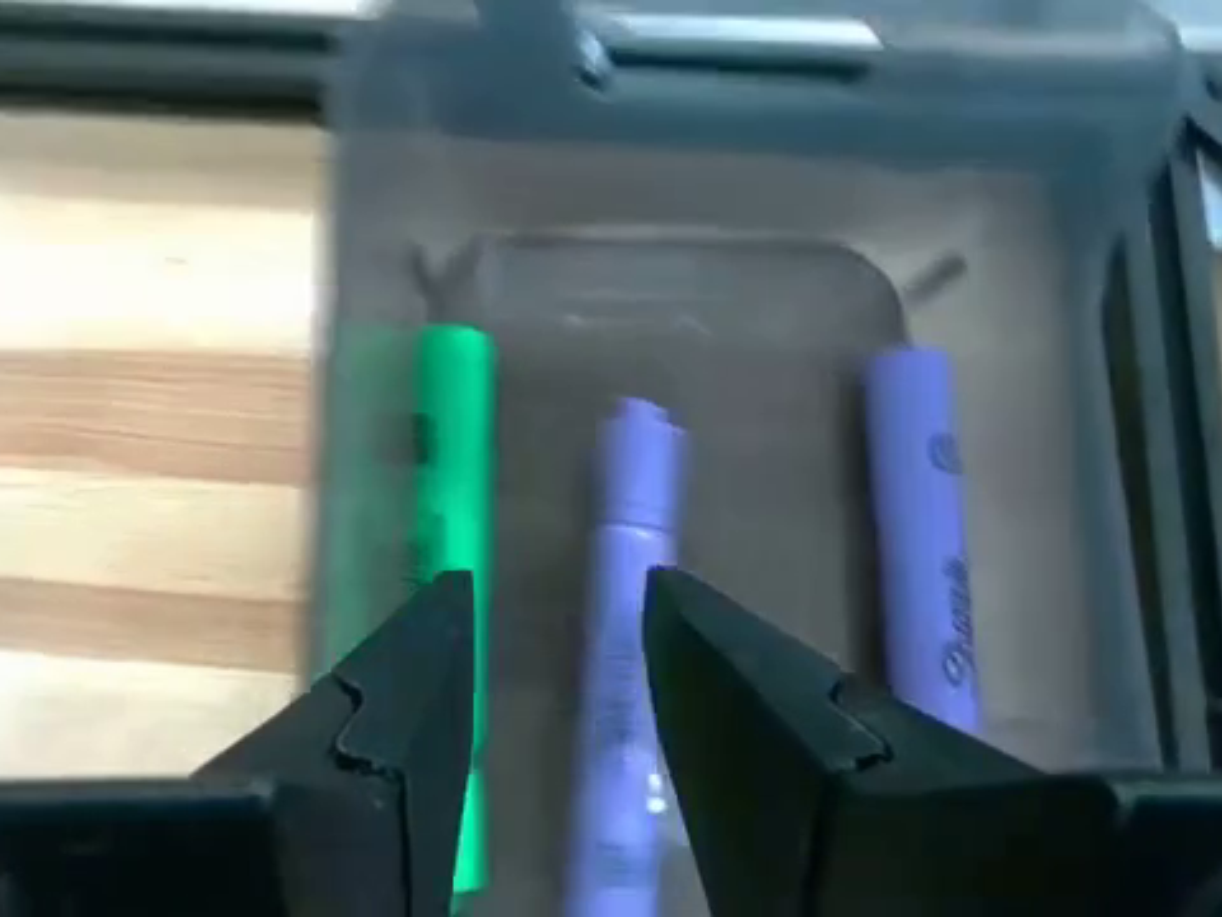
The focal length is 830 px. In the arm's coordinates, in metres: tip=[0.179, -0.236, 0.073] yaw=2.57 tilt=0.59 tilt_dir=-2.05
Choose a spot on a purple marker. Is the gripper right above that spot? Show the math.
Purple marker: pixel (912, 444)
Where the gripper would land: (558, 620)
Error right in the image ≈ 0.077 m
Error up in the image ≈ 0.037 m
Image right, in the arm's axes = (cos(yaw), sin(yaw)) = (cos(2.57), sin(2.57)) = (-0.841, 0.541)
Image up, in the arm's axes = (-sin(yaw), cos(yaw)) = (-0.541, -0.841)
Move = error right × image right + error up × image up = 0.077 × (-0.841, 0.541) + 0.037 × (-0.541, -0.841) = (-0.085, 0.011) m
New position = tip + move = (0.179, -0.236) + (-0.085, 0.011) = (0.094, -0.225) m
Length of the move = √((-0.085)² + 0.011²) = 0.086 m
Lined up (within 0.02 m)? 0.086 ≥ 0.02, so no
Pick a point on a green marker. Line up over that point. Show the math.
Green marker: pixel (459, 352)
Where the gripper would land: (558, 620)
Error right in the image ≈ -0.021 m
Error up in the image ≈ 0.059 m
Image right, in the arm's axes = (cos(yaw), sin(yaw)) = (cos(2.57), sin(2.57)) = (-0.841, 0.541)
Image up, in the arm's axes = (-sin(yaw), cos(yaw)) = (-0.541, -0.841)
Move = error right × image right + error up × image up = -0.021 × (-0.841, 0.541) + 0.059 × (-0.541, -0.841) = (-0.014, -0.061) m
New position = tip + move = (0.179, -0.236) + (-0.014, -0.061) = (0.165, -0.297) m
Length of the move = √((-0.014)² + (-0.061)²) = 0.063 m
Already lined up (within 0.02 m)? 0.063 ≥ 0.02, so no
